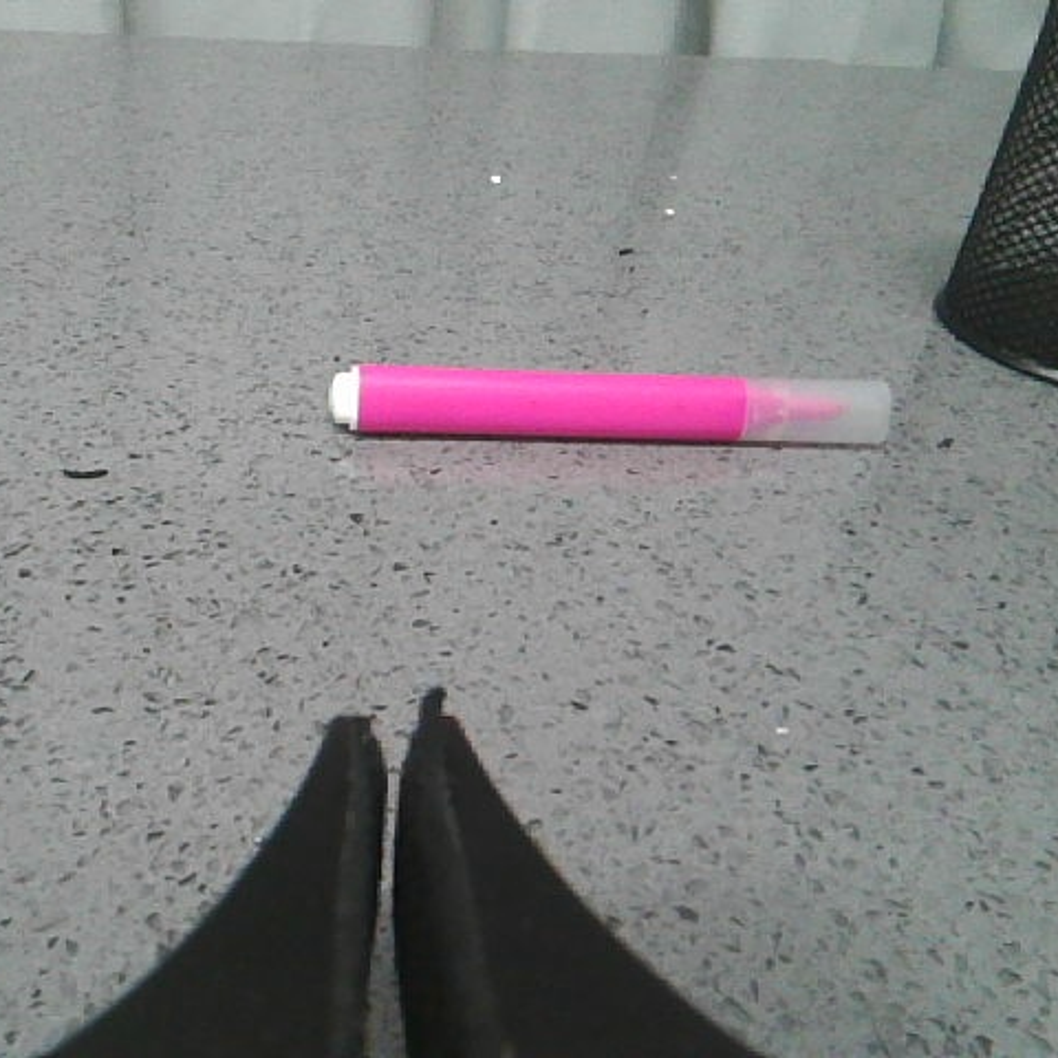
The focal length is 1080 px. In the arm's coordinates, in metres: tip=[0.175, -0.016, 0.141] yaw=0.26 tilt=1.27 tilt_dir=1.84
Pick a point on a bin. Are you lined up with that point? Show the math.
Bin: at (1034, 199)
Where the gripper would land if lowered vertically: (388, 1003)
Error right in the image: about 0.175 m
Error up in the image: about 0.212 m
Image right, in the arm's axes = (cos(yaw), sin(yaw)) = (cos(0.26), sin(0.26)) = (0.966, 0.257)
Image up, in the arm's axes = (-sin(yaw), cos(yaw)) = (-0.257, 0.966)
Move = error right * image right + error up * image up = 0.175 * (0.966, 0.257) + 0.212 * (-0.257, 0.966) = (0.115, 0.250) m
Goal = tip + move = (0.175, -0.016) + (0.115, 0.250) = (0.290, 0.234) m
Distance to move = sqrt(0.115^2 + 0.250^2) = 0.275 m
Lined up (within 0.02 m)? 0.275 >= 0.02, so no
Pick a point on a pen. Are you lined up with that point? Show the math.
Pen: at (613, 406)
Where the gripper would land if lowered vertically: (388, 1003)
Error right in the image: about 0.052 m
Error up in the image: about 0.139 m
Image right, in the arm's axes = (cos(yaw), sin(yaw)) = (cos(0.26), sin(0.26)) = (0.966, 0.257)
Image up, in the arm's axes = (-sin(yaw), cos(yaw)) = (-0.257, 0.966)
Move = error right * image right + error up * image up = 0.052 * (0.966, 0.257) + 0.139 * (-0.257, 0.966) = (0.015, 0.148) m
Goal = tip + move = (0.175, -0.016) + (0.015, 0.148) = (0.190, 0.132) m
Distance to move = sqrt(0.015^2 + 0.148^2) = 0.149 m
Lined up (within 0.02 m)? 0.149 >= 0.02, so no
